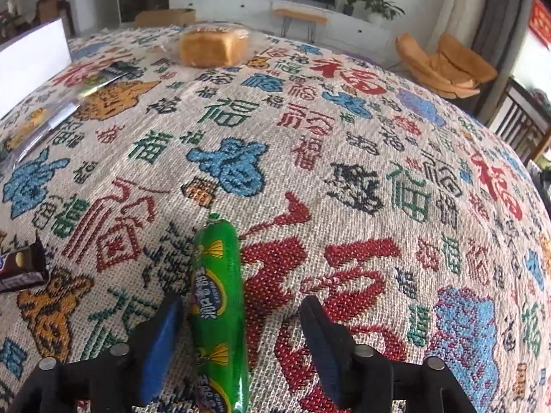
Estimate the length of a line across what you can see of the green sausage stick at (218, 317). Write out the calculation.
Actual span ≈ 2.3 cm
Opposite edges: (191, 319), (245, 316)
Apparent span = √((245 - 191)² + (319 - 316)²) = 54 px
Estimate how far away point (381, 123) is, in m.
0.23
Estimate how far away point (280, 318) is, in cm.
12.2
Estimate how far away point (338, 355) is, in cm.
7.1
